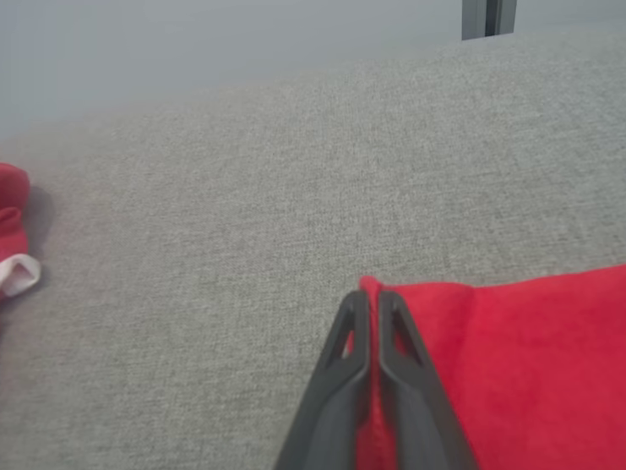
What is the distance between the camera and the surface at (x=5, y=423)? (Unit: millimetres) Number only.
137

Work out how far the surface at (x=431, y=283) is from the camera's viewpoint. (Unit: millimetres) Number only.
127

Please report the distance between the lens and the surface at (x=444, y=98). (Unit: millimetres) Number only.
214

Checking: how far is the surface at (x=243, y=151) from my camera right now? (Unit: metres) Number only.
0.220

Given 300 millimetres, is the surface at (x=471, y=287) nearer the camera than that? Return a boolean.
True

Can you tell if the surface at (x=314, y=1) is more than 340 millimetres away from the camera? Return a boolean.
True

